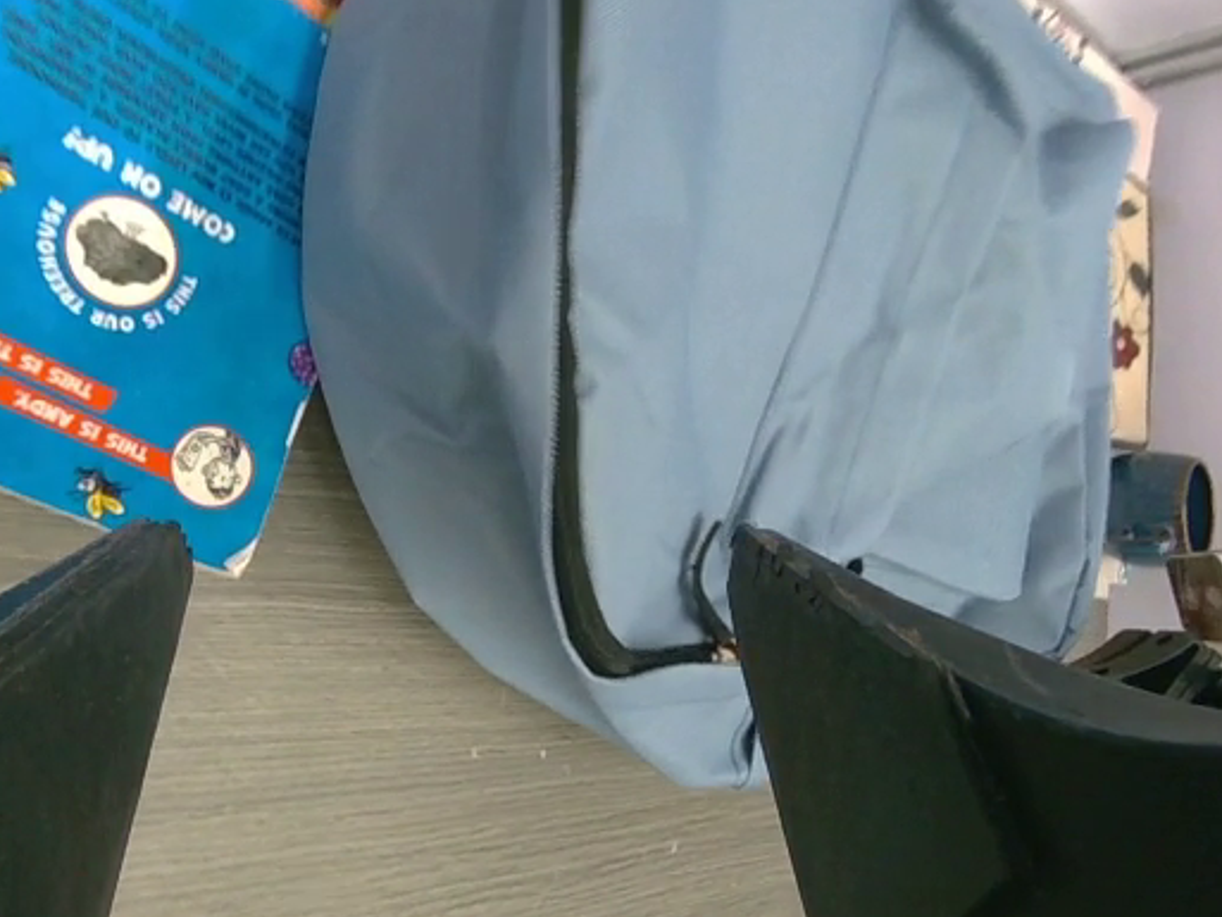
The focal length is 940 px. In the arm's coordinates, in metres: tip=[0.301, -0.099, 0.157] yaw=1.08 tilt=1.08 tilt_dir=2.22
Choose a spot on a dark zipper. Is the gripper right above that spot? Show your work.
Dark zipper: at (608, 658)
Spot straight below the gripper: (135, 509)
Offset right in the image ≈ 0.096 m
Offset up in the image ≈ -0.039 m
Image right, in the arm's axes = (cos(yaw), sin(yaw)) = (cos(1.08), sin(1.08)) = (0.471, 0.882)
Image up, in the arm's axes = (-sin(yaw), cos(yaw)) = (-0.882, 0.471)
Move = offset right × image right + offset up × image up = 0.096 × (0.471, 0.882) + (-0.039) × (-0.882, 0.471) = (0.080, 0.066) m
Goal = tip + move = (0.301, -0.099) + (0.080, 0.066) = (0.381, -0.033) m
Distance to move = √(0.080² + 0.066²) = 0.104 m
Lined up (within 0.02 m)? 0.104 ≥ 0.02, so no
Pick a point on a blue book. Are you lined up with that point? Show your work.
Blue book: at (32, 282)
Spot straight below the gripper: (135, 509)
Offset right in the image ≈ -0.034 m
Offset up in the image ≈ 0.058 m
Image right, in the arm's axes = (cos(yaw), sin(yaw)) = (cos(1.08), sin(1.08)) = (0.471, 0.882)
Image up, in the arm's axes = (-sin(yaw), cos(yaw)) = (-0.882, 0.471)
Move = offset right × image right + offset up × image up = -0.034 × (0.471, 0.882) + 0.058 × (-0.882, 0.471) = (-0.067, -0.003) m
Goal = tip + move = (0.301, -0.099) + (-0.067, -0.003) = (0.234, -0.102) m
Distance to move = √((-0.067)² + (-0.003)²) = 0.067 m
Lined up (within 0.02 m)? 0.067 ≥ 0.02, so no
